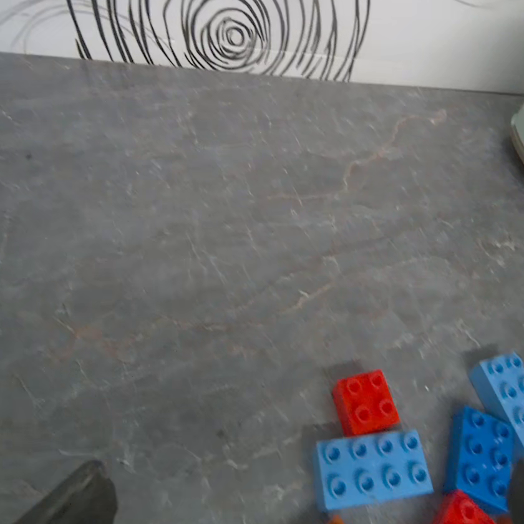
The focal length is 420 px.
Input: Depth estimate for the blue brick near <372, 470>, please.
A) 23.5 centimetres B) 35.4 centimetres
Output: A)
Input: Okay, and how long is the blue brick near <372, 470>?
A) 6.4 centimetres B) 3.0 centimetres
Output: A)
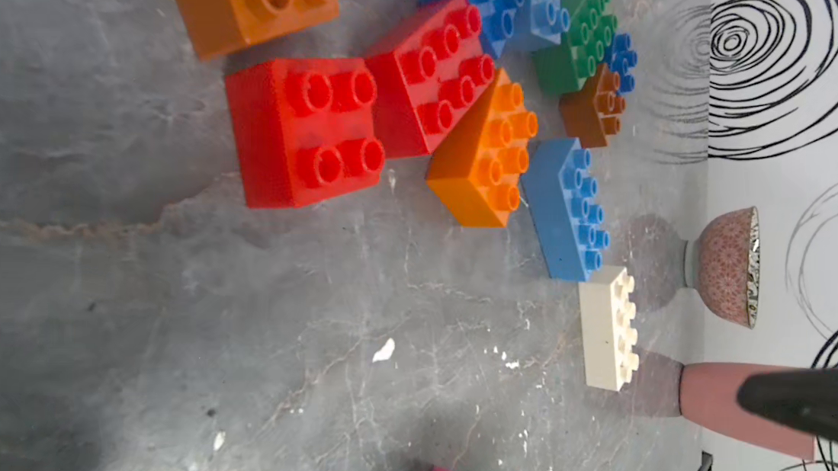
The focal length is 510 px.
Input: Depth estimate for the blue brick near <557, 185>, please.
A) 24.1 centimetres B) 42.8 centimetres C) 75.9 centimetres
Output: A)
